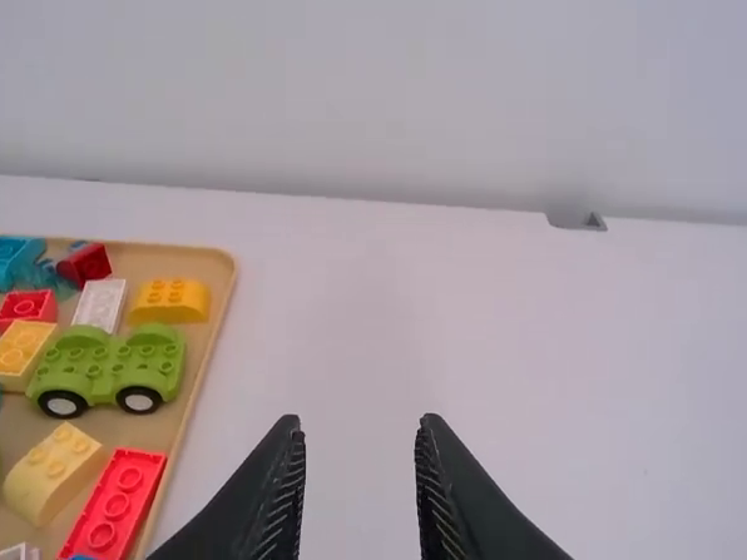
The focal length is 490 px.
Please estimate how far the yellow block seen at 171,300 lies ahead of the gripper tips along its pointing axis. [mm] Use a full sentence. The along-axis distance from the fingertips to the yellow block seen at 171,300 works out to 268 millimeters.
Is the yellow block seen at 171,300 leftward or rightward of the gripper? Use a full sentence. The lateral correction needed for the yellow block seen at 171,300 is to the left.
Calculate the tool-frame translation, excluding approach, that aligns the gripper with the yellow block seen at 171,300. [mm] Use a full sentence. Aligning the claw with the yellow block seen at 171,300 in the end effector's frame takes 149 millimeters left and 125 millimeters down.
